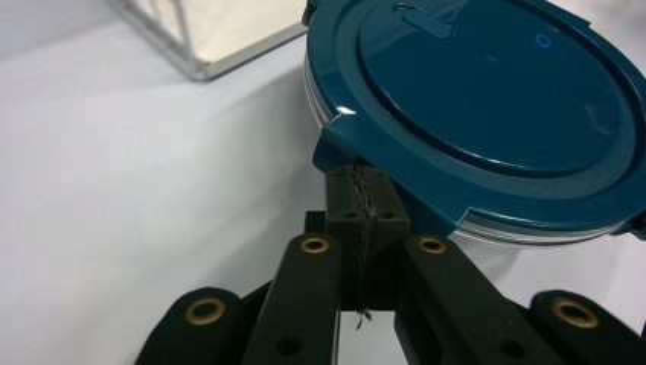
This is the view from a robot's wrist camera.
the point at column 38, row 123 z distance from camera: 170 mm
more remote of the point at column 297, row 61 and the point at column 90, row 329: the point at column 297, row 61
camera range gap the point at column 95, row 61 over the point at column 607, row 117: 62 mm
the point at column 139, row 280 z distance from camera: 138 mm
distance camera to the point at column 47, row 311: 128 mm
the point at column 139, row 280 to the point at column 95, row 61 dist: 141 mm
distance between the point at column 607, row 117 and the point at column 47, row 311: 237 mm
